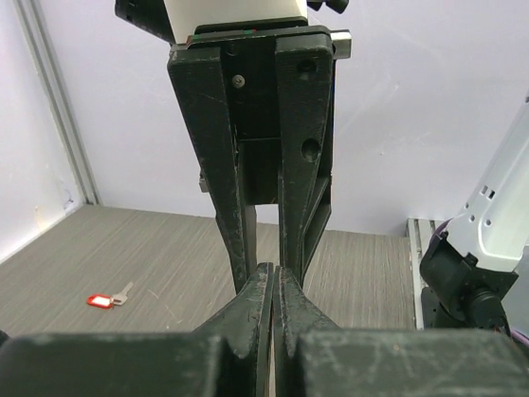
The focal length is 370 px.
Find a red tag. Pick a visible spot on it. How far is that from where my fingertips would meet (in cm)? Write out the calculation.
Where the fingertips would meet: pixel (271, 272), depth ~ 14.9 cm
Red tag: pixel (102, 301), depth ~ 56.2 cm
Ahead = object depth - fingertip depth = 56.2 - 14.9 = 41.3 cm
Right of the fingertips ~ -26.3 cm
Down from the fingertips ~ 9.2 cm
Distance = sqrt(ahead**2 + right**2 + down**2) = sqrt(41.3**2 + (-26.3)**2 + 9.2**2) = 49.8 cm
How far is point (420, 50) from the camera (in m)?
0.58
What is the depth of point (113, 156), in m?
0.82
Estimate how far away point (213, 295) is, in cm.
56.8
